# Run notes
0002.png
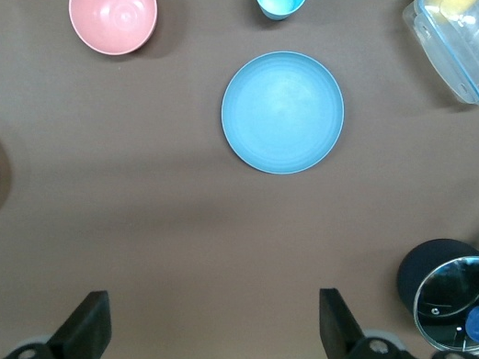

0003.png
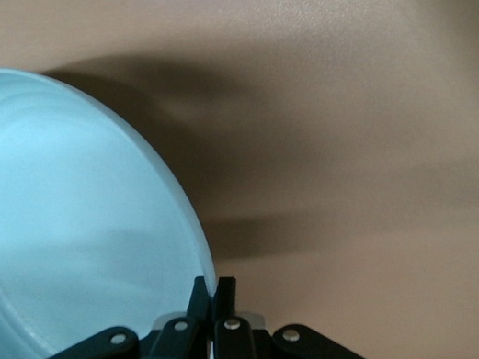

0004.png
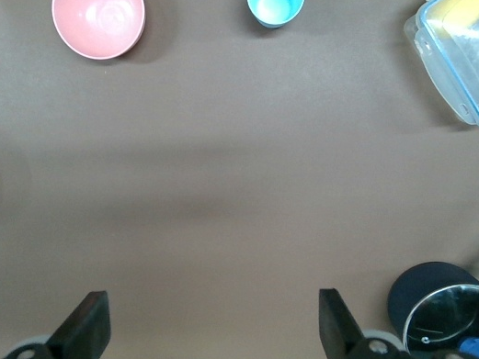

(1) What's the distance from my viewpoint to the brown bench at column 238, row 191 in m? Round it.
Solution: 0.59
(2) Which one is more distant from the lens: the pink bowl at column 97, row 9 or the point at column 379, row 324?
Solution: point at column 379, row 324
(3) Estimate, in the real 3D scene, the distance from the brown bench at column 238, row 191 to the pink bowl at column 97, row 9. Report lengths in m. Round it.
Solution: 0.36
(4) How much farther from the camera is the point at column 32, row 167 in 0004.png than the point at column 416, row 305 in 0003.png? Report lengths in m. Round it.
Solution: 0.37
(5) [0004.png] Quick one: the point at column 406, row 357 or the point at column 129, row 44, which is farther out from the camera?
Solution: point at column 129, row 44
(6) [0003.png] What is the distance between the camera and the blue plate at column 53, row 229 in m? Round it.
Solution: 0.20
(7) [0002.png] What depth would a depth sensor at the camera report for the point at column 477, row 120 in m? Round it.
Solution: 0.58
